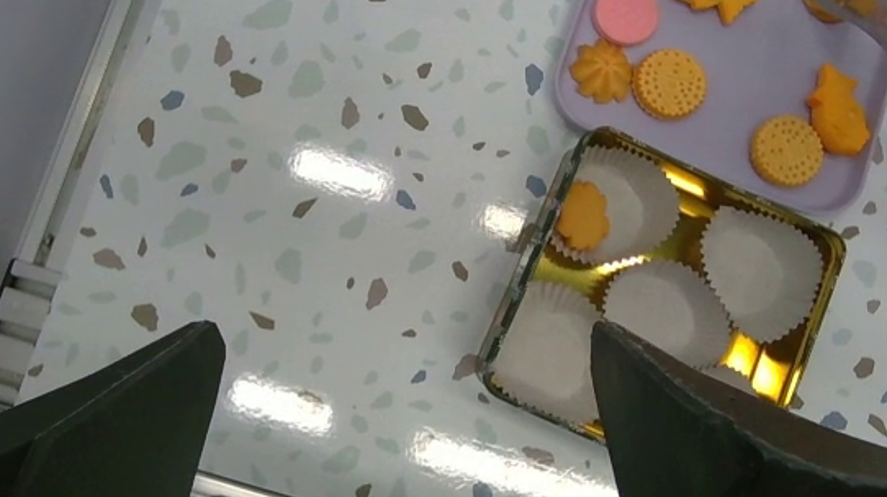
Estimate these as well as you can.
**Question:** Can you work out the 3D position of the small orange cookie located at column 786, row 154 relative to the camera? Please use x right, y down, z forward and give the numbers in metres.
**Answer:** (0.230, -0.050, 0.420)

